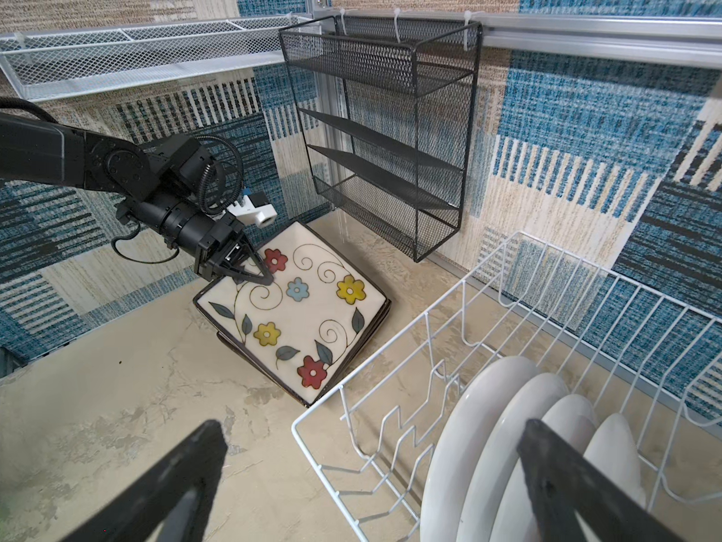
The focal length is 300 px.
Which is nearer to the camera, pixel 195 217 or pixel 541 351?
pixel 195 217

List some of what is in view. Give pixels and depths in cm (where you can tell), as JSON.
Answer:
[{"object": "square plate", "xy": [305, 319], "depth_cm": 48.2}, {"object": "white wire dish rack", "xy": [553, 291]}, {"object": "long white mesh basket", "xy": [131, 51]}]

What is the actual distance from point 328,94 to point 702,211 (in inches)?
27.19

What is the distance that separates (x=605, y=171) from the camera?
0.383 meters

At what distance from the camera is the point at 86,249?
589mm

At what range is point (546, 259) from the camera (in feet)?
1.617

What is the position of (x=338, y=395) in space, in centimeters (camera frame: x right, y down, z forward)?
(-3.2, 17.3, 45.8)

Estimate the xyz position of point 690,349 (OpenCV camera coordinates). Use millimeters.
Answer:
(440, 98, 389)

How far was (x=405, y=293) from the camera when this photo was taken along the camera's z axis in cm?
60.2

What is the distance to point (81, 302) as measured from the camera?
0.621 m

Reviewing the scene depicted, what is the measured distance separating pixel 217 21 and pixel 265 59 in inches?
3.70

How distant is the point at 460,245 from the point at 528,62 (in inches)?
12.34

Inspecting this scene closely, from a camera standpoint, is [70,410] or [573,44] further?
[70,410]

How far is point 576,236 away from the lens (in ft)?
1.464

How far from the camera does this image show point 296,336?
46.9 centimetres

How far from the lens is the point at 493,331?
50.8cm

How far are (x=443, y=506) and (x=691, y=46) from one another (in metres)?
0.414

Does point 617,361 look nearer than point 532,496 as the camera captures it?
No
